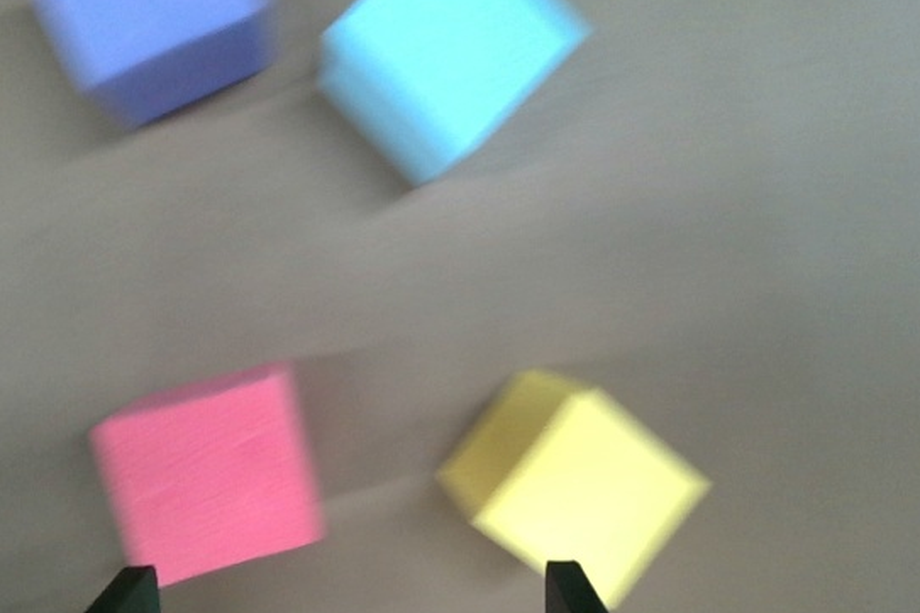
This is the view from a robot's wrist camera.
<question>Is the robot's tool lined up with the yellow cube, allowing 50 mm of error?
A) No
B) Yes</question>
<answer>A)</answer>
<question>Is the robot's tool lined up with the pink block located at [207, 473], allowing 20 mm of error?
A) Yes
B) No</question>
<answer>B)</answer>
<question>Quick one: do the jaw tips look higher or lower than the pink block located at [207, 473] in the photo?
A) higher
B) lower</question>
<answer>B)</answer>
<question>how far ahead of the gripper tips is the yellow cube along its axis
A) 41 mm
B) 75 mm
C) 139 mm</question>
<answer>B)</answer>
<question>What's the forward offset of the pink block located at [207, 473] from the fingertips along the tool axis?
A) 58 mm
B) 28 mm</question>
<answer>A)</answer>
